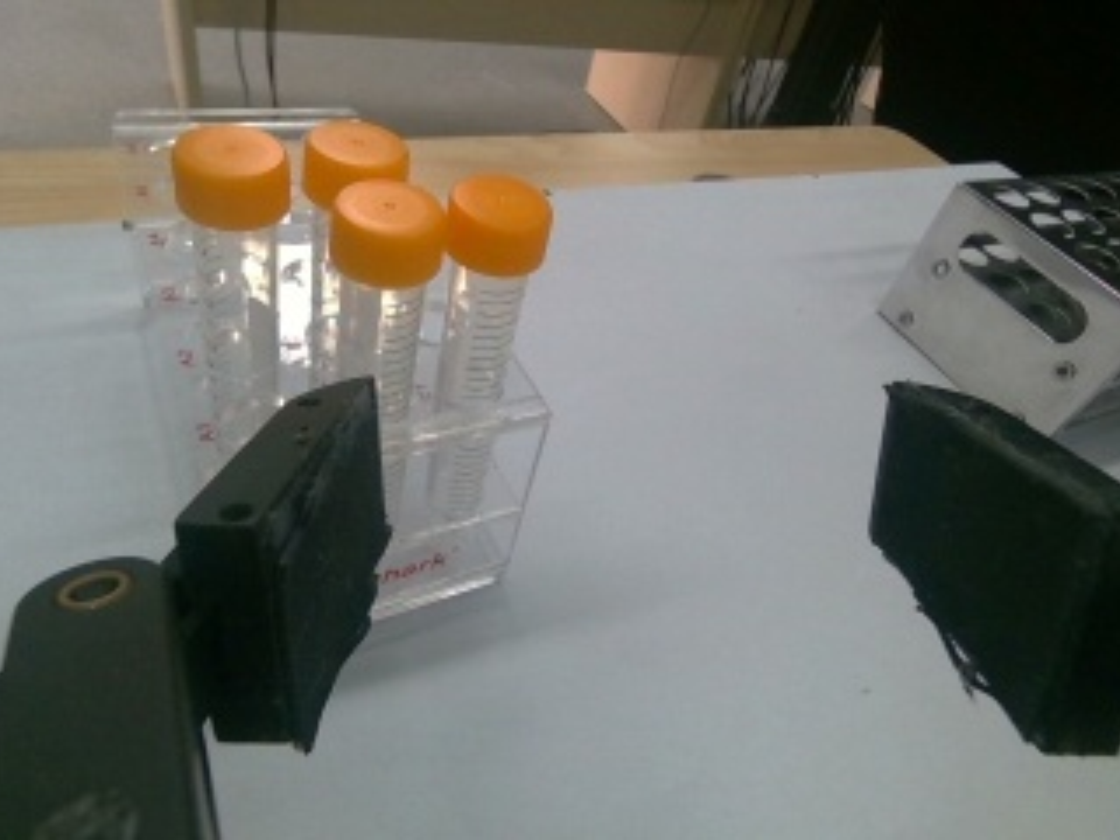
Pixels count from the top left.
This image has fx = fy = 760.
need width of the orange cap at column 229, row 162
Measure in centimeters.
2.0 centimeters
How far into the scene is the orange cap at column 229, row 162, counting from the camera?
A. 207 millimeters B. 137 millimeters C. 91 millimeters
B.
